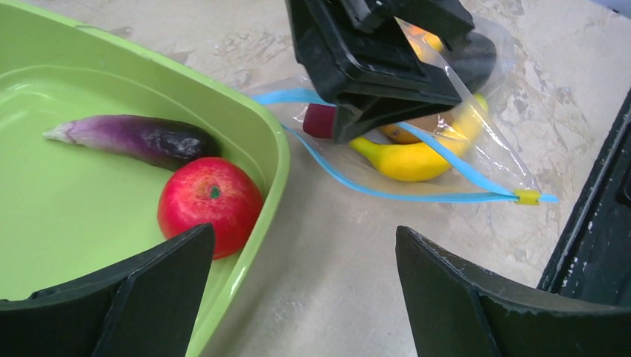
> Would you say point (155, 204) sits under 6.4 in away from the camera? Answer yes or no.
no
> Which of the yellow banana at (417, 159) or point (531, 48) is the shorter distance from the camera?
the yellow banana at (417, 159)
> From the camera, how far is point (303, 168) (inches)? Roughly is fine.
12 in
